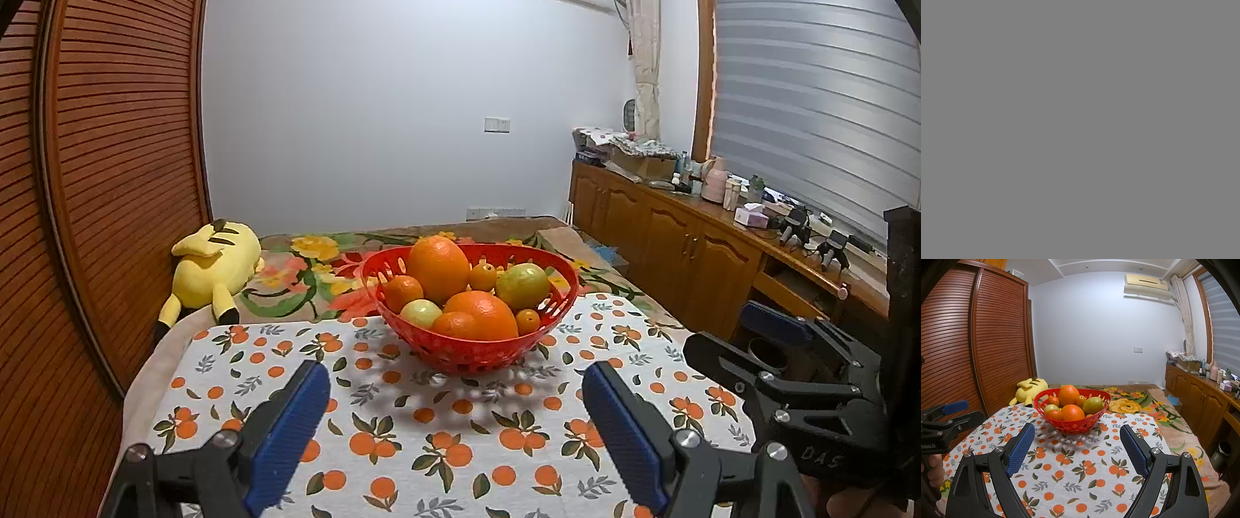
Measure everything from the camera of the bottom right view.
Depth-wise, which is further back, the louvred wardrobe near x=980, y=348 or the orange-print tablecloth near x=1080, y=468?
The louvred wardrobe
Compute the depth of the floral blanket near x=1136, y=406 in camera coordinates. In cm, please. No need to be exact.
100 cm
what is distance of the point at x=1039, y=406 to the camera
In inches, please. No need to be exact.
15 in
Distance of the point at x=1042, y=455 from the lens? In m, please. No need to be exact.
0.28 m
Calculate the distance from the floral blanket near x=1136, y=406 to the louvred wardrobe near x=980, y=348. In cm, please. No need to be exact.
136 cm
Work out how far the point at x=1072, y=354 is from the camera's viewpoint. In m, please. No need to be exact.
2.16 m
